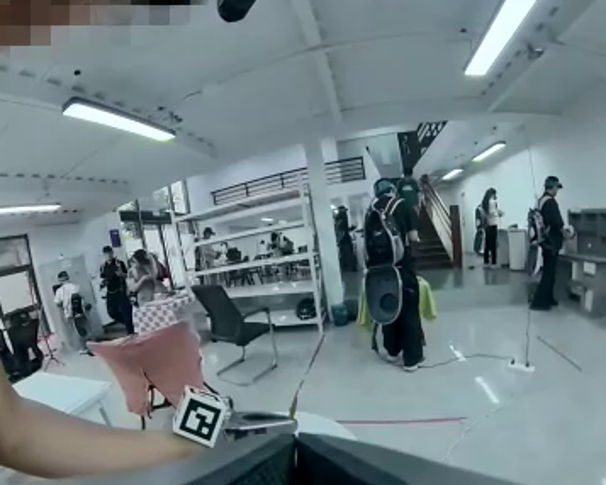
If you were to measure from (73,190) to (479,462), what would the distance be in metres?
4.59

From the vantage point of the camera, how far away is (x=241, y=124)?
8.865 ft

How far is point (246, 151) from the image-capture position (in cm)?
326.1

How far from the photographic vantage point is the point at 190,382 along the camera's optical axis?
50.04 inches

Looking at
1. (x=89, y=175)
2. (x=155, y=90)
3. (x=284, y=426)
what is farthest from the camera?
(x=89, y=175)

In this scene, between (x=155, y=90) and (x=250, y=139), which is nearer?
(x=155, y=90)

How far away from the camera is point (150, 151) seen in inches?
103.22

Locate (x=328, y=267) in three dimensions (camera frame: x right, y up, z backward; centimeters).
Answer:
(34.0, -32.1, -342.6)

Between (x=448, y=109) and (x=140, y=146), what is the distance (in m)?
3.51

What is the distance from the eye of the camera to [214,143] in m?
2.92

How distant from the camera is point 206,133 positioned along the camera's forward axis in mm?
2677

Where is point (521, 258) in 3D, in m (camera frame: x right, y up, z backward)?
(3.509, -0.071, -3.486)

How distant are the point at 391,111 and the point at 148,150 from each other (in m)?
2.72

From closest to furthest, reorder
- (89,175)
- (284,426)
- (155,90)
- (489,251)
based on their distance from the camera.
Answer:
(284,426) < (155,90) < (89,175) < (489,251)

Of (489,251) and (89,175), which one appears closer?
(89,175)

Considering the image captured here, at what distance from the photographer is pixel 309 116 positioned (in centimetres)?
283.9

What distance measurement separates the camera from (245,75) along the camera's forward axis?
2003 mm

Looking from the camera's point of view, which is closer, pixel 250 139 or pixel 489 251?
pixel 250 139

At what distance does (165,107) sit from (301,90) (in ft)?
3.96

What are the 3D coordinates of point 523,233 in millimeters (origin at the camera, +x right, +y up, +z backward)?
(3463, 332, -3455)

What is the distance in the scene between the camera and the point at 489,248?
3.94m

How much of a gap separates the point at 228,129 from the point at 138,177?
1.38 m

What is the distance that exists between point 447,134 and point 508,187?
5.531 feet
